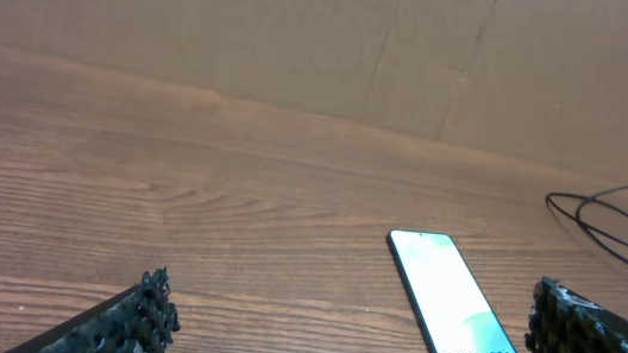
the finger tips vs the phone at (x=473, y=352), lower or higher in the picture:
higher
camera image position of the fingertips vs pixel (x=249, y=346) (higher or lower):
higher
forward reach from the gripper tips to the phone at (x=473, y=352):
135 mm
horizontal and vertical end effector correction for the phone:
right: 94 mm; down: 191 mm
